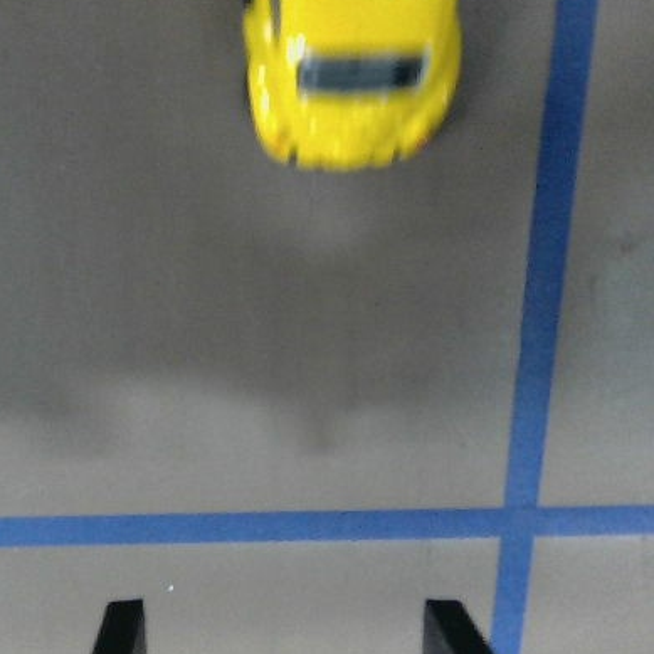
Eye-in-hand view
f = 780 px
(1) How far do I need to slide sideways to line up with the car at (352, 31) (cm)? A rough figure will do. Write numbers in words.
Solution: Right by one centimetre.
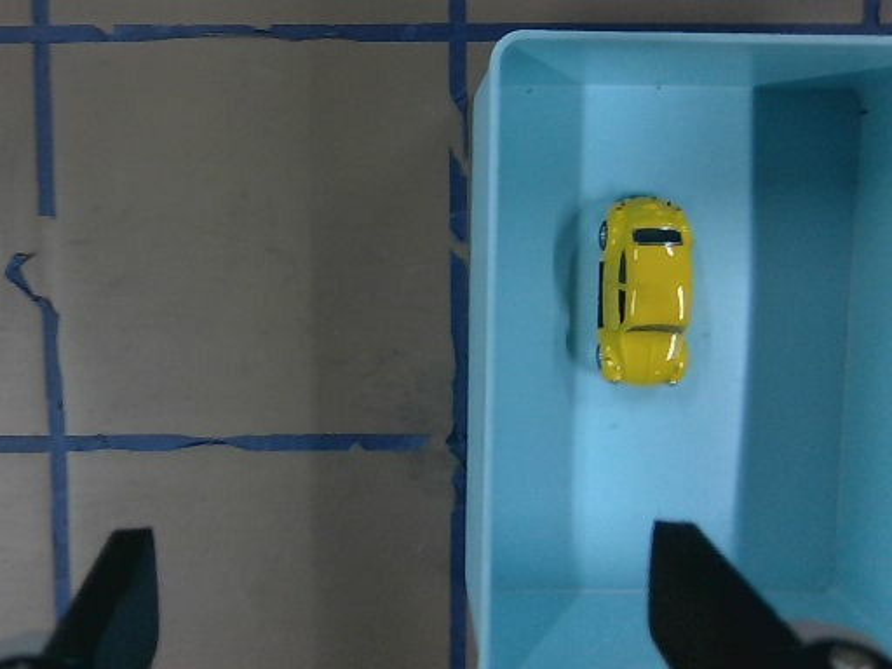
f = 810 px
(2) How far do I need to slide sideways to line up with the car at (645, 241) (cm)? A rough figure will do. Write numbers in words.
Solution: Right by fifteen centimetres.
